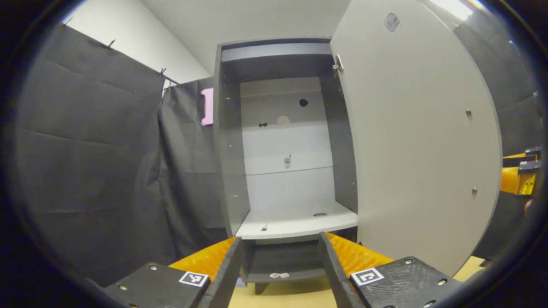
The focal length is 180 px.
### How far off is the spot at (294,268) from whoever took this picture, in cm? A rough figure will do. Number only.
51

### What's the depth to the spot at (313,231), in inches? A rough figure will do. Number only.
17

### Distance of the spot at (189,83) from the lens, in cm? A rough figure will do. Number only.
122

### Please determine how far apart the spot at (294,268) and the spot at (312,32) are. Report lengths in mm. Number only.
2944

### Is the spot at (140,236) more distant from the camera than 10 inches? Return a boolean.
True

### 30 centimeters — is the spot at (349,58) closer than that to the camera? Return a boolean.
False

